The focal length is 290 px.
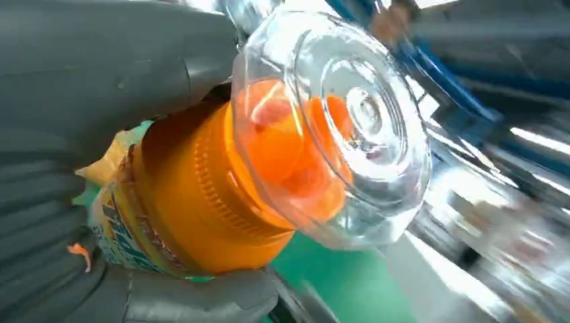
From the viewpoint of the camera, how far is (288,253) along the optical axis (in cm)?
63.8

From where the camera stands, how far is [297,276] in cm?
58.3
